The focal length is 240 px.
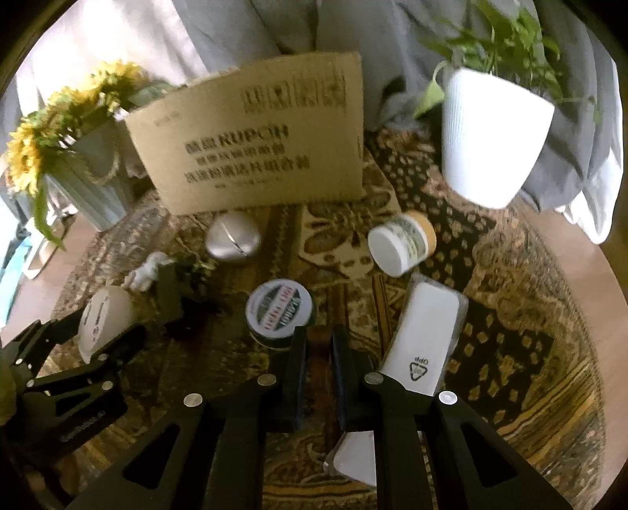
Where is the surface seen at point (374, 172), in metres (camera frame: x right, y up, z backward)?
(0.069, 0.120, -0.275)

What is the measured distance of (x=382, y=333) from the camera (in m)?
0.15

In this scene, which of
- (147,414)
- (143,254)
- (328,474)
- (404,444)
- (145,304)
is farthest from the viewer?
(143,254)

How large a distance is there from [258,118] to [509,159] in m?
0.24

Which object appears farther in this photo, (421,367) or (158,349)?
(158,349)

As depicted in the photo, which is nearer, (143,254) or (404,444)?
(404,444)

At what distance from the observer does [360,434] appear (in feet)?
0.35

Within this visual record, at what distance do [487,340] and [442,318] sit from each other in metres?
0.04

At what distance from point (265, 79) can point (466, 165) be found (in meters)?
0.22

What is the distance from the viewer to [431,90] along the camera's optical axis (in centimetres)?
16.2

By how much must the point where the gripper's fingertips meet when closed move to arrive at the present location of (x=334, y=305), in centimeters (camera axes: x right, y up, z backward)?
(1.1, 1.1, -4.0)

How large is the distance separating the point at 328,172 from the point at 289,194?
4.6 centimetres

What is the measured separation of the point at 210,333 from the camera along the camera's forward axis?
0.16m

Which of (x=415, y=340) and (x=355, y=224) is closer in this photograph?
(x=415, y=340)

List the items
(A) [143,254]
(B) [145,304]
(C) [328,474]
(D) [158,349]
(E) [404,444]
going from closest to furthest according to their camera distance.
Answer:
(E) [404,444] < (C) [328,474] < (D) [158,349] < (B) [145,304] < (A) [143,254]

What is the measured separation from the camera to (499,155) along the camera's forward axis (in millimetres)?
171

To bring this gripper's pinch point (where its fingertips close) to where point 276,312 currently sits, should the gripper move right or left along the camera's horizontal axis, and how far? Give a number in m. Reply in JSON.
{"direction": "left", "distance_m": 0.027}

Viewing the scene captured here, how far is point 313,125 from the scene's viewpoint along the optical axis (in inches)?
6.72

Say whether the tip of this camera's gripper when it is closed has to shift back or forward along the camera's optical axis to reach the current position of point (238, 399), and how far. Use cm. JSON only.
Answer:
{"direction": "back", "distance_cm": 6.8}

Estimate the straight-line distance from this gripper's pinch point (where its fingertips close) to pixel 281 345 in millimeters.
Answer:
29

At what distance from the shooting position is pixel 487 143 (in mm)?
170

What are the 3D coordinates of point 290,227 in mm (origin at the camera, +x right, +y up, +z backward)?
(-26, 40, -224)

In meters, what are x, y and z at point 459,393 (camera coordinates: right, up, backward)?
(0.089, -0.078, -0.118)

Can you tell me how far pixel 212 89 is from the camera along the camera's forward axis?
0.454 ft

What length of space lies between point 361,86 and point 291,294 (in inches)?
6.45

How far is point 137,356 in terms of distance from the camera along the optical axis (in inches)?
5.89

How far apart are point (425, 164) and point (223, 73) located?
27.1 centimetres
